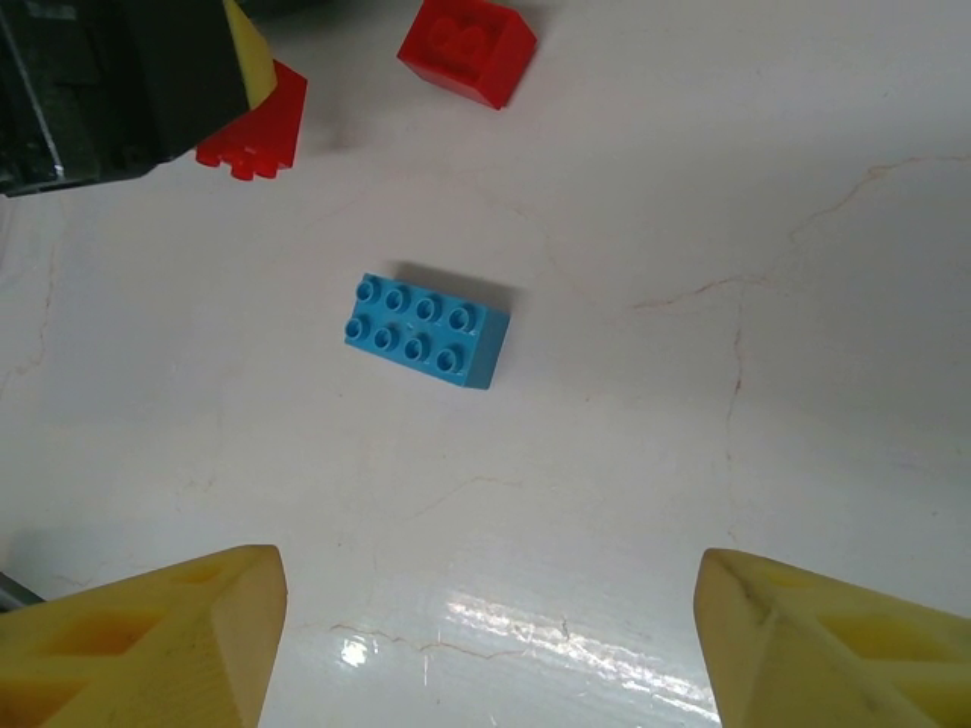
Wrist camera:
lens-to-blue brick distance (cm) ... 23.3
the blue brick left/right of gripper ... left
